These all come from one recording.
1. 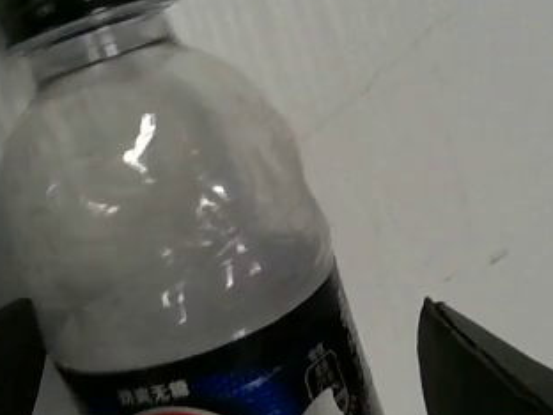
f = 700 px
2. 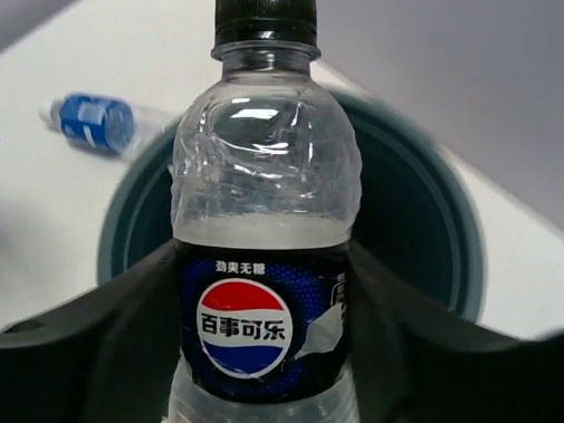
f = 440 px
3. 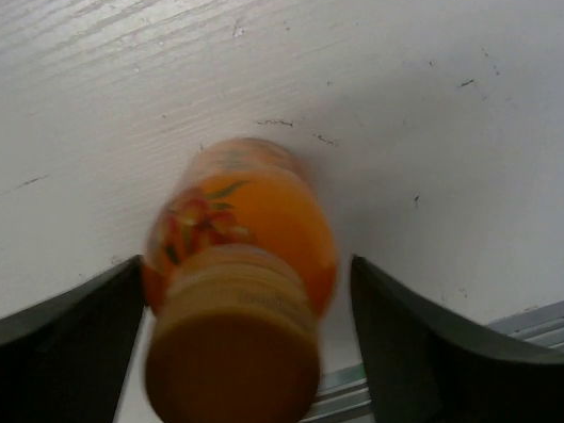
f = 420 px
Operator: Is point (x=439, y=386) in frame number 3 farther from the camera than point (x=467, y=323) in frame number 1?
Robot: no
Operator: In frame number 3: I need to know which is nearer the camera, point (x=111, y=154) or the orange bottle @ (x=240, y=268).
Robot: the orange bottle @ (x=240, y=268)
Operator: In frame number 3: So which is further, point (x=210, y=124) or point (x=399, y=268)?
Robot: point (x=399, y=268)
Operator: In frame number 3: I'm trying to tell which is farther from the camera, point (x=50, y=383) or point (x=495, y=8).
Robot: point (x=495, y=8)
